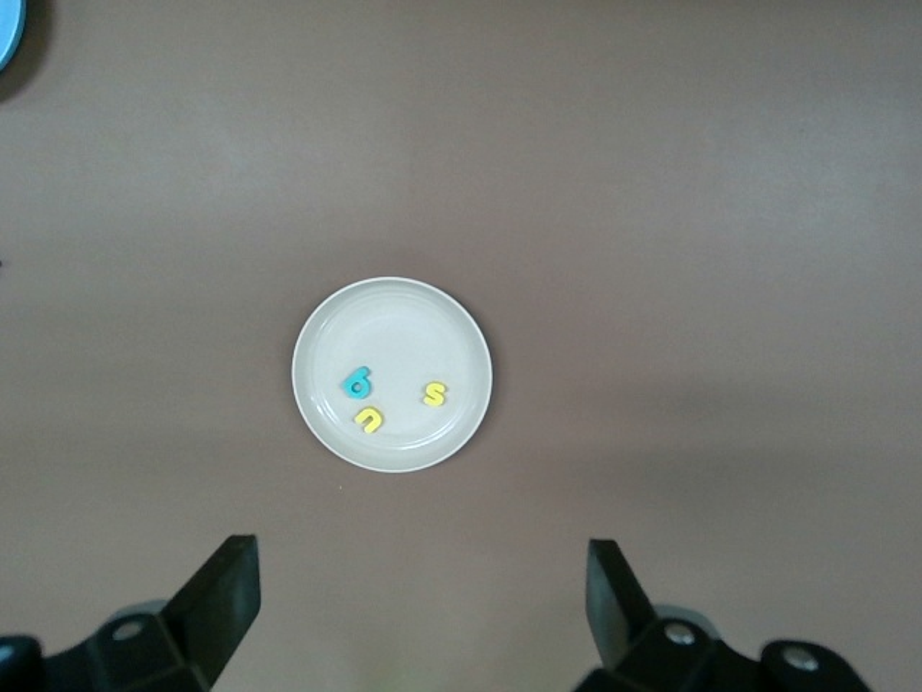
1. Is the beige plate near (417, 319) less than 30 cm away from the gripper tips or not? Format: JSON
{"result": false}
